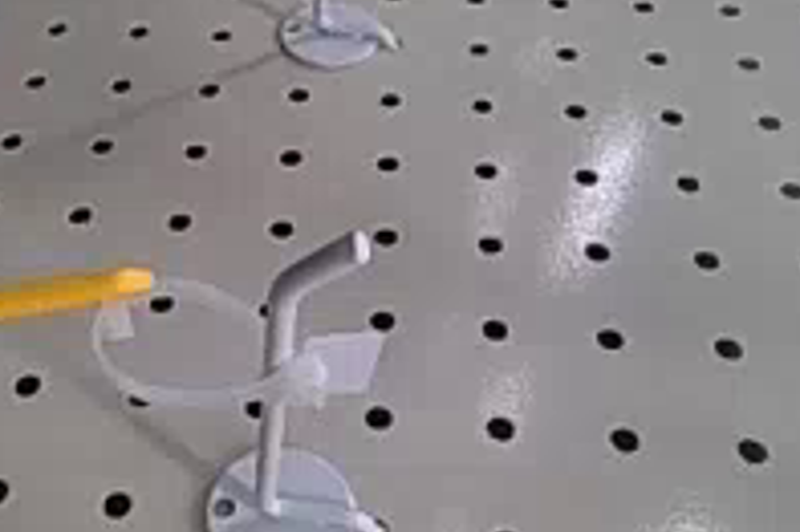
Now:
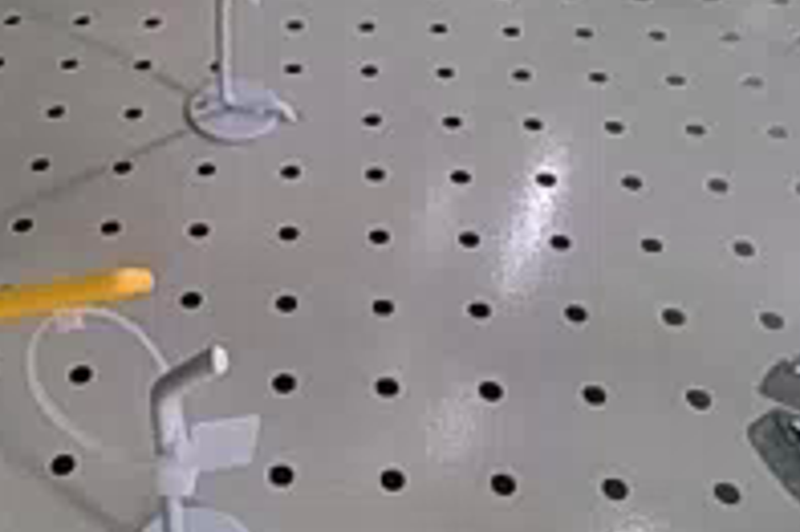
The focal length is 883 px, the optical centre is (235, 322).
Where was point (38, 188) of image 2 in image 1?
[120, 109]
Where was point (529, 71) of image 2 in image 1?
[653, 2]
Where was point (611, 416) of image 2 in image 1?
[747, 372]
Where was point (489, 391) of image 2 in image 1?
[608, 340]
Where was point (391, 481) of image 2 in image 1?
[500, 430]
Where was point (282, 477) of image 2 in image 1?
[380, 419]
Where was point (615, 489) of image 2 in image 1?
[752, 452]
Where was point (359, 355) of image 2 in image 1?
[463, 295]
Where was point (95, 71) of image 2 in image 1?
out of view
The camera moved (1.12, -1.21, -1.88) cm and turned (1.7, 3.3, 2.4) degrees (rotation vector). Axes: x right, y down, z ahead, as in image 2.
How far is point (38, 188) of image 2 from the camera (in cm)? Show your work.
In image 1: (120, 109)
Lens distortion: small
With the camera's turn undone = (120, 109) rotated by (-1.7, -3.3, -2.4) degrees = (60, 141)
Parallax in y = 141 - 188 = -47 px
Pixels from centre = 141 - 322 = -181 px
Depth = (focal length · move down - pixels from centre · move ahead) / parallax = (883 · (-1.21) - (-181) · (-1.88)) / (-47) = (-1068.43 - 340.28) / (-47) = -1408.71 / (-47) = 30.0 cm
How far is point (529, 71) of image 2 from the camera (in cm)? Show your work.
In image 1: (653, 2)
Lens distortion: small
With the camera's turn undone = (653, 2) rotated by (-1.7, -3.3, -2.4) degrees = (576, 23)
Parallax in y = 23 - 71 = -48 px
Pixels from centre = 23 - 322 = -299 px
Depth = (focal length · move down - pixels from centre · move ahead) / parallax = (883 · (-1.21) - (-299) · (-1.88)) / (-48) = (-1068.43 - 562.12) / (-48) = -1630.55 / (-48) = 34.0 cm
